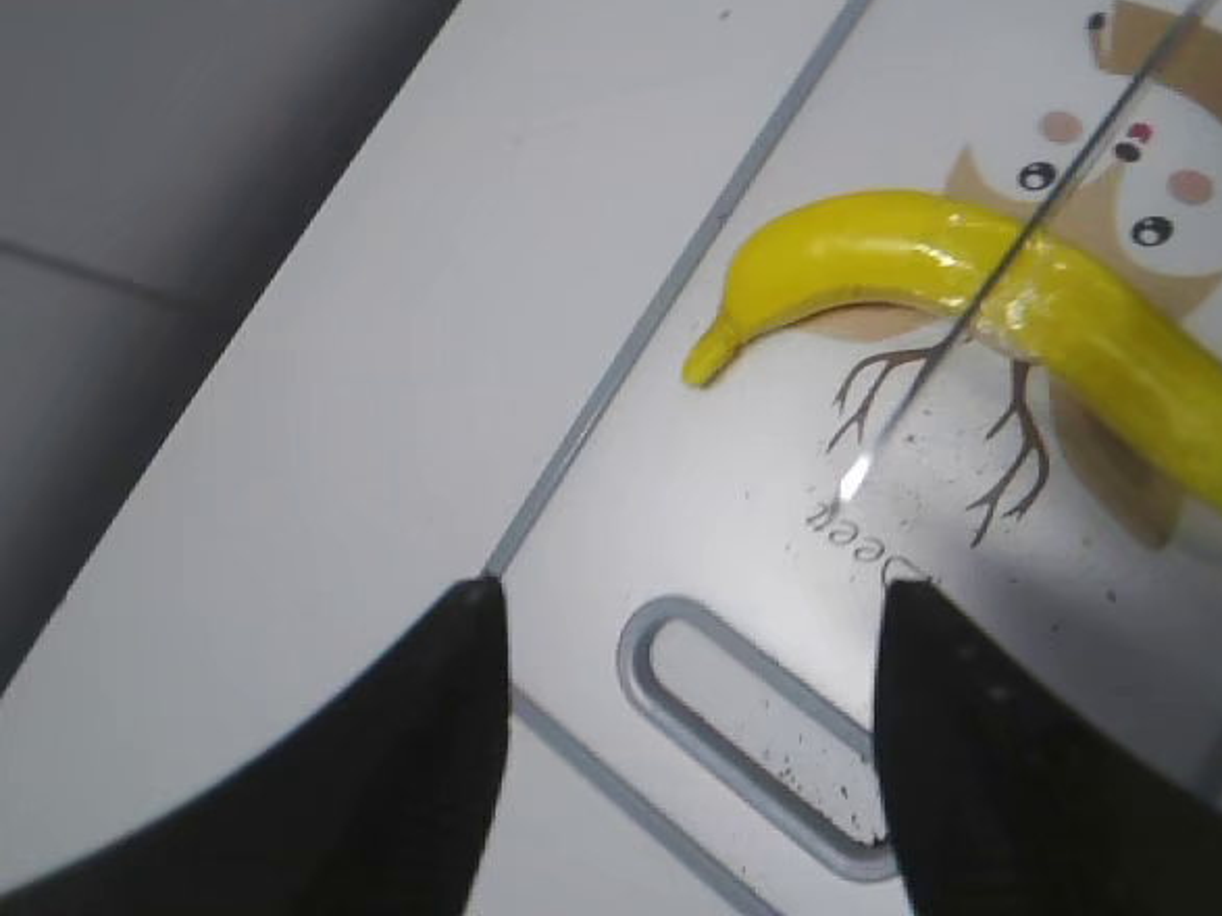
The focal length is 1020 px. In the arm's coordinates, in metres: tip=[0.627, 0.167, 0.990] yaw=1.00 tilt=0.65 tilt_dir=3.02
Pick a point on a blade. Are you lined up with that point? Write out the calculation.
Blade: at (1177, 36)
Spot straight below the gripper: (895, 632)
Offset right in the picture: about 0.094 m
Offset up in the picture: about 0.184 m
Picture right, in the arm's axes = (cos(yaw), sin(yaw)) = (cos(1.00), sin(1.00)) = (0.540, 0.841)
Picture up, in the arm's axes = (-sin(yaw), cos(yaw)) = (-0.841, 0.540)
Move = offset right * picture right + offset up * picture up = 0.094 * (0.540, 0.841) + 0.184 * (-0.841, 0.540) = (-0.104, 0.178) m
Target = tip + move = (0.627, 0.167) + (-0.104, 0.178) = (0.523, 0.345) m
Length of the move = sqrt((-0.104)^2 + 0.178^2) = 0.206 m
Lined up (within 0.02 m)? 0.206 >= 0.02, so no
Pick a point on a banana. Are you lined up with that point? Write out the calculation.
Banana: at (896, 248)
Spot straight below the gripper: (895, 632)
Offset right in the picture: about 0.009 m
Offset up in the picture: about 0.112 m
Picture right, in the arm's axes = (cos(yaw), sin(yaw)) = (cos(1.00), sin(1.00)) = (0.540, 0.841)
Picture up, in the arm's axes = (-sin(yaw), cos(yaw)) = (-0.841, 0.540)
Move = offset right * picture right + offset up * picture up = 0.009 * (0.540, 0.841) + 0.112 * (-0.841, 0.540) = (-0.089, 0.068) m
Target = tip + move = (0.627, 0.167) + (-0.089, 0.068) = (0.538, 0.235) m
Length of the move = sqrt((-0.089)^2 + 0.068^2) = 0.112 m
Lined up (within 0.02 m)? 0.112 >= 0.02, so no
